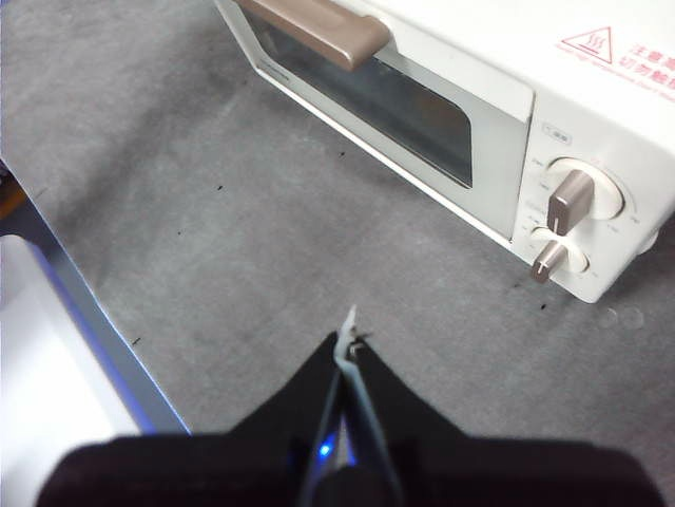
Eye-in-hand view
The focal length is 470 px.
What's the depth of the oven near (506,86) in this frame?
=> About 20.5 centimeters
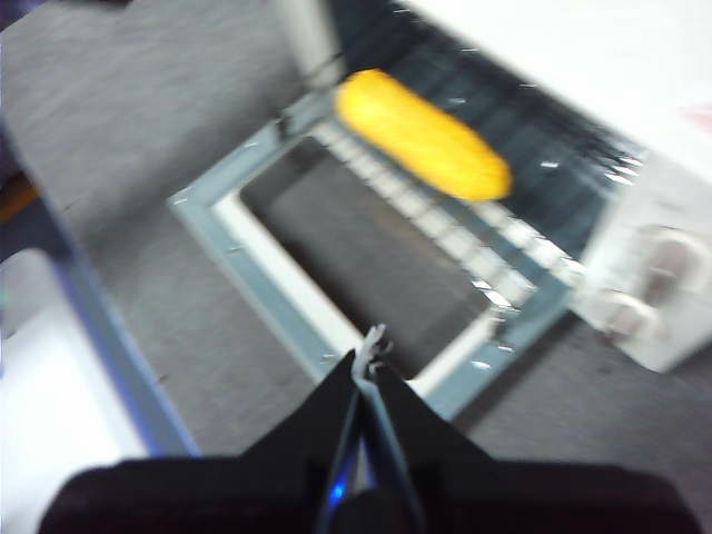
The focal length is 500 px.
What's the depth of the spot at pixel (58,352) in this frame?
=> About 44.2 centimeters
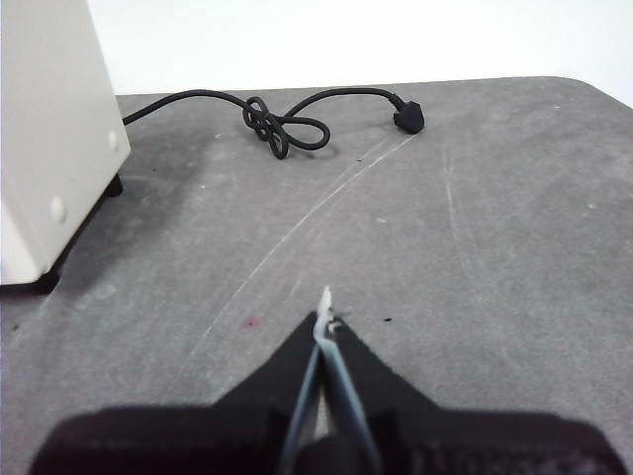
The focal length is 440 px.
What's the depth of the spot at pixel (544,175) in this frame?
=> About 43.7 centimeters
